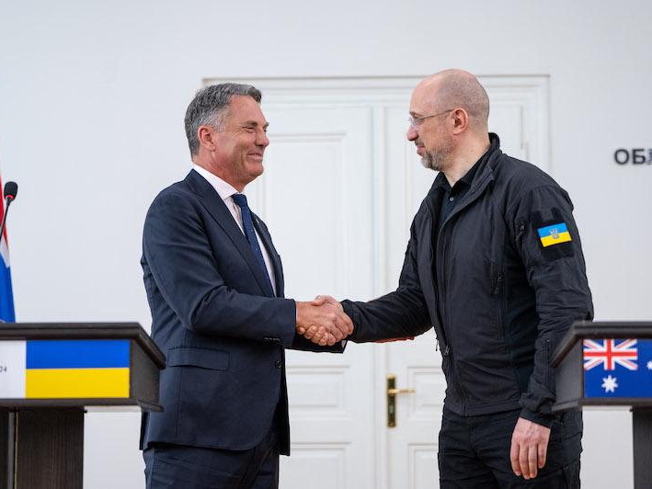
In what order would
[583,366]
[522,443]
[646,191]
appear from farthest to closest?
[646,191]
[522,443]
[583,366]

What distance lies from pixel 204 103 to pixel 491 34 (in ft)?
7.40

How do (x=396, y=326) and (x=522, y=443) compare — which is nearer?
(x=522, y=443)

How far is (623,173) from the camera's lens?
486 centimetres

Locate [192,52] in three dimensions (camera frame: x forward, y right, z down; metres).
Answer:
(5.00, -0.66, -0.95)

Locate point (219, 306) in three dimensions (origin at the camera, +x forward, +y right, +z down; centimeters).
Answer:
(265, -28, 16)

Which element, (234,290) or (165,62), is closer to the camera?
(234,290)

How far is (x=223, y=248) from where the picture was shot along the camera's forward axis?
2.81 m

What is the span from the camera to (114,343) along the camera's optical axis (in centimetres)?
211

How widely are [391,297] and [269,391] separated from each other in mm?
717

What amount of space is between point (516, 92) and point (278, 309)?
8.57 feet

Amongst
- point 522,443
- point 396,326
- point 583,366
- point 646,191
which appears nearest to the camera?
point 583,366

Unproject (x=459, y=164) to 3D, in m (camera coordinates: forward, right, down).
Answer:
(3.01, 0.40, -0.24)

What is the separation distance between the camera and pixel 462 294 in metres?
2.80

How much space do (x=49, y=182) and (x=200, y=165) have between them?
216cm

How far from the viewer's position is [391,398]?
4.89m

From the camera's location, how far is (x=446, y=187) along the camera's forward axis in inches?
119

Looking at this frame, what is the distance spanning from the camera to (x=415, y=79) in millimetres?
4972

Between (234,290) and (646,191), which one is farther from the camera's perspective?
(646,191)

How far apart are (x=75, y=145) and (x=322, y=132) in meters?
1.22

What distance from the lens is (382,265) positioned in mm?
4933

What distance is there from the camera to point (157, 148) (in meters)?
4.97

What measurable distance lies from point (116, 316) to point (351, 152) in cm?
141
